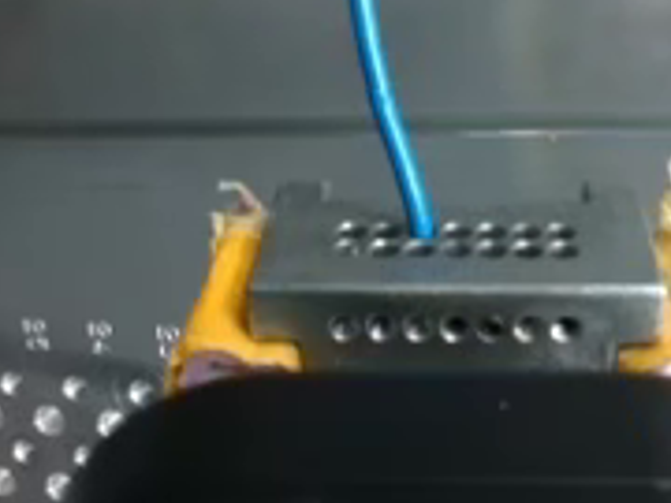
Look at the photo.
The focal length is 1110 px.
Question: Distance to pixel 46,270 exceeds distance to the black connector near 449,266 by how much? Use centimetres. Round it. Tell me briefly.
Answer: 18 centimeters.

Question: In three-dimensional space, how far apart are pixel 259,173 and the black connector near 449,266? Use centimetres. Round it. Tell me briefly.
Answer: That's roughly 15 centimeters.

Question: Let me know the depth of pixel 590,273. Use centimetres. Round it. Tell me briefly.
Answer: Estimated at 12 centimeters.

